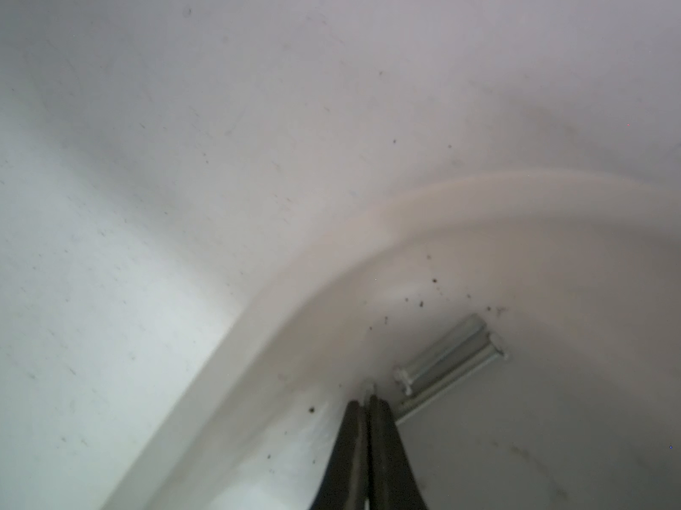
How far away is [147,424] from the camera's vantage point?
0.114 meters

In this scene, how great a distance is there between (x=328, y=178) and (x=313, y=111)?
25 mm

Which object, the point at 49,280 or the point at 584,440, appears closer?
the point at 584,440

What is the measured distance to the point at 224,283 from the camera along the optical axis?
11.0 cm

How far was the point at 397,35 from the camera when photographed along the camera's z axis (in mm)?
103

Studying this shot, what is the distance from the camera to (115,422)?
4.60 inches

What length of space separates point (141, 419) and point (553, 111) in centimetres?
18.1

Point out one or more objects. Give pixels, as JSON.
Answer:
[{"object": "box wall", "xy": [349, 247]}]

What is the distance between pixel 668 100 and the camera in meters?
0.084

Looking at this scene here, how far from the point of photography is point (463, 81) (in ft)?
0.319

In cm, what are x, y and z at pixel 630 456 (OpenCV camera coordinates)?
(8.8, 5.7, 8.1)

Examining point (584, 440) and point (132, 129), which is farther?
point (132, 129)

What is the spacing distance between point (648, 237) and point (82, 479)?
21.8 cm

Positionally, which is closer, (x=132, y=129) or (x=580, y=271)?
(x=580, y=271)

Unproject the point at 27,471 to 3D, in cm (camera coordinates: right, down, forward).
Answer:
(-12.5, 8.1, 12.4)

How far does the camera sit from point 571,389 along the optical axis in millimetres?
85

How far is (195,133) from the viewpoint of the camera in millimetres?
116

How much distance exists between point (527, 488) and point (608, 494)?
23 millimetres
